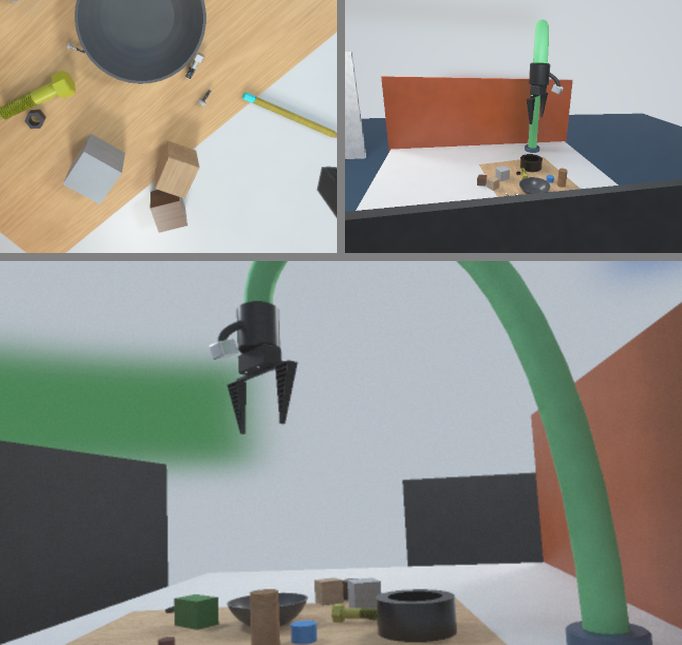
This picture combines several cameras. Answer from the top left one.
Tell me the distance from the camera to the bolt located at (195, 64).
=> 41.8 centimetres
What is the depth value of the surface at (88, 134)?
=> 45.7 centimetres
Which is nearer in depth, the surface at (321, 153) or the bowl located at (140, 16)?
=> The bowl located at (140, 16)
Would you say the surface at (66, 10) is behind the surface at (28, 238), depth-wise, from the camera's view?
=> No
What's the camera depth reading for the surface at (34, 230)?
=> 50.8 centimetres
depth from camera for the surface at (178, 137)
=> 46.2 centimetres
